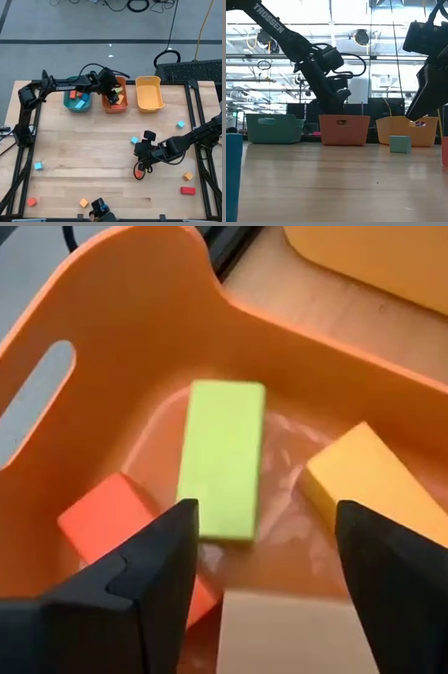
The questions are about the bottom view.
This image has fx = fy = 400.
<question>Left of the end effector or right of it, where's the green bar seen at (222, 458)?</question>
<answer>left</answer>
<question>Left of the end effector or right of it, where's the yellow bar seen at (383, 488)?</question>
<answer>right</answer>
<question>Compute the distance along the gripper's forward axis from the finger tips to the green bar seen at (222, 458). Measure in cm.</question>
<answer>4.2 centimetres</answer>
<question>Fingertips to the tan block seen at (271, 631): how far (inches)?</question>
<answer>1.7 inches</answer>
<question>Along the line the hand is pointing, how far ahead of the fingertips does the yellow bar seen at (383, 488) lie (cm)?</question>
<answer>3.4 centimetres</answer>
